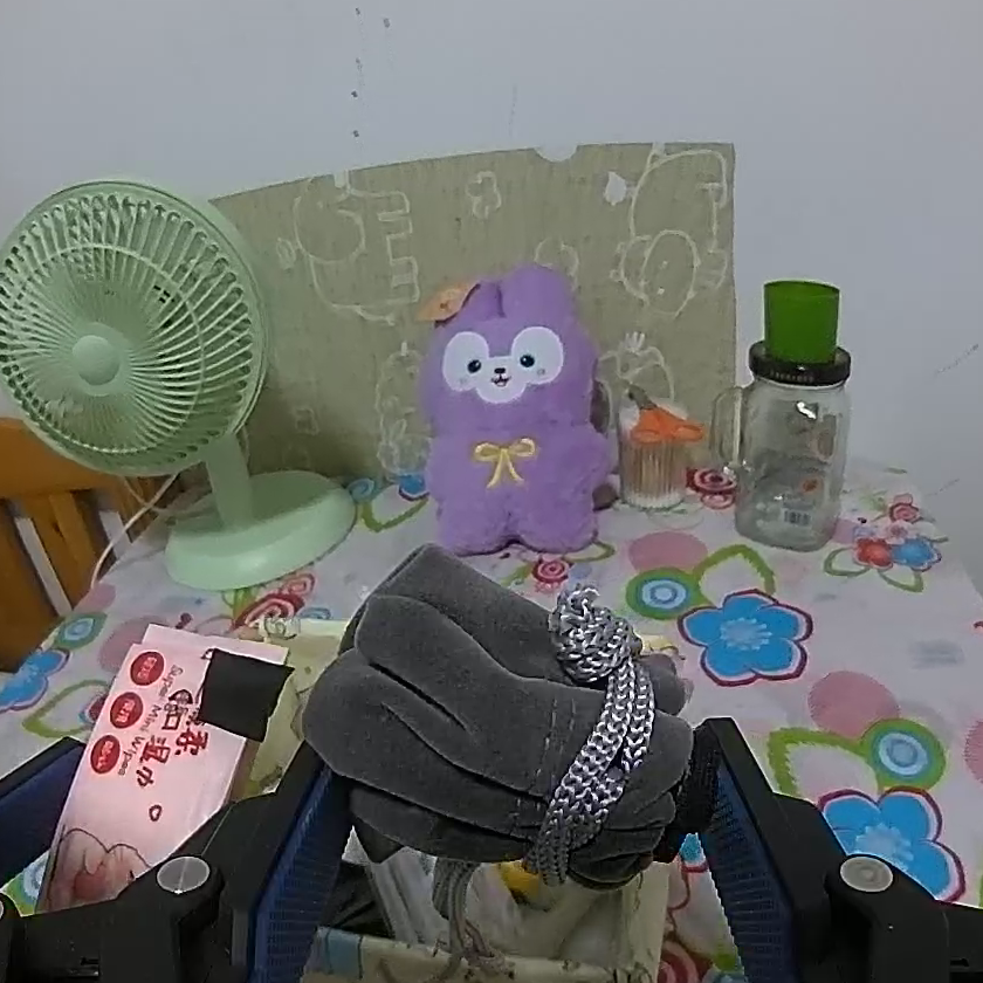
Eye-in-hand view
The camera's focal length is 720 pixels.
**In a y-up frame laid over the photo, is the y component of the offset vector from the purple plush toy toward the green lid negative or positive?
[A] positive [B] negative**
A

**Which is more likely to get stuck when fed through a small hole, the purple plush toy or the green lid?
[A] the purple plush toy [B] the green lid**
A

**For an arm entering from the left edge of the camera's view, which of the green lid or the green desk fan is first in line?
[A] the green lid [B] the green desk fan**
B

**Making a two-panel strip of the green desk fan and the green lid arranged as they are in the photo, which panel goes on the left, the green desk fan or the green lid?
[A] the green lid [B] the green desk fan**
B

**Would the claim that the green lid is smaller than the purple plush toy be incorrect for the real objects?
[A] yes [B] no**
B

